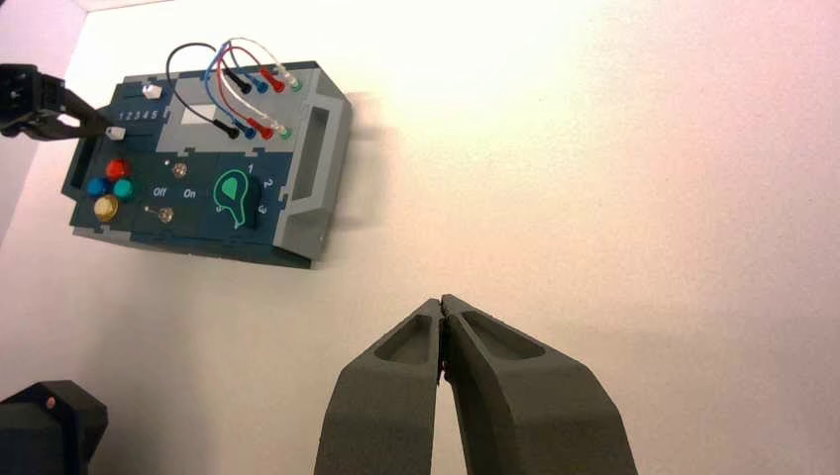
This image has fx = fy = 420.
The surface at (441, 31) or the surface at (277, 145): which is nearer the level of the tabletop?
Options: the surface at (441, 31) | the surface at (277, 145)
the surface at (441, 31)
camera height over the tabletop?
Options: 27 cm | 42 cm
42 cm
